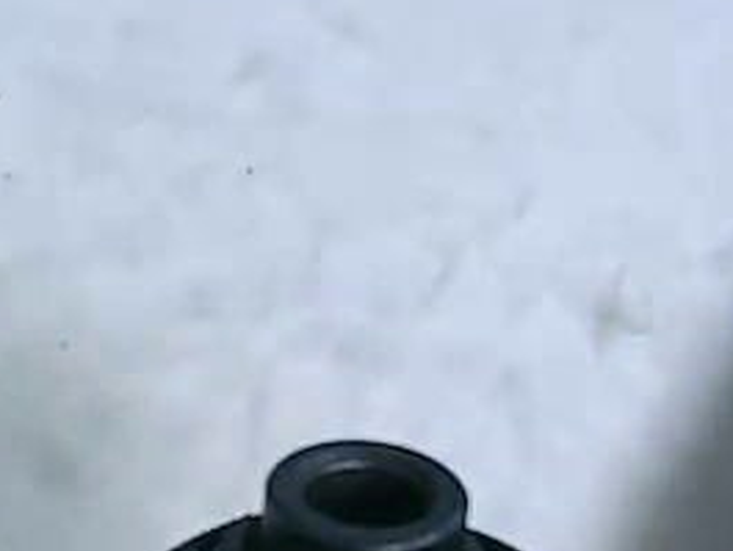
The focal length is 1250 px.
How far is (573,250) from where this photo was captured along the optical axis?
262 millimetres

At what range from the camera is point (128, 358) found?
0.225 m

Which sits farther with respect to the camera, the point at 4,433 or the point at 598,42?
the point at 598,42

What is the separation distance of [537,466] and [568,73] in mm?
99

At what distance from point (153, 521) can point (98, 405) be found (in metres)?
0.023

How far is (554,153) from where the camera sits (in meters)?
0.275

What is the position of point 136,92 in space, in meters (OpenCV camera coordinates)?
(-0.046, -0.036, 0.256)

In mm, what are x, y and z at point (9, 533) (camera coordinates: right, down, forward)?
(-58, 42, 204)

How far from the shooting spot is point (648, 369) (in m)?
0.251

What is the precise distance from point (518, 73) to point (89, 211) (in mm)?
103

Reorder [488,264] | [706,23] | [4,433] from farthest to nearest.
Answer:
[706,23] > [488,264] > [4,433]

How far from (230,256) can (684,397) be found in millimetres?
94

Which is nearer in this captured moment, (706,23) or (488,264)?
(488,264)

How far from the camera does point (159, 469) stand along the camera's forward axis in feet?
0.707

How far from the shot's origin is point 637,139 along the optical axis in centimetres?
28.3

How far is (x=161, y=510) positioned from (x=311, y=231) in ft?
0.215

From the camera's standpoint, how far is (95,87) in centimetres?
25.4

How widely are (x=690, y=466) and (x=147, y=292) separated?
10.9 centimetres

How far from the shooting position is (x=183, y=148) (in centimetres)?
25.2

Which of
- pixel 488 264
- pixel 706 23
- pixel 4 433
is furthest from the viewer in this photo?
pixel 706 23

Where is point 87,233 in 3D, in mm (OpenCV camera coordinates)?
(-52, -8, 236)

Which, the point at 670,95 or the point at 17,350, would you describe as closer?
the point at 17,350

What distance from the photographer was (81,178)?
24.2 cm
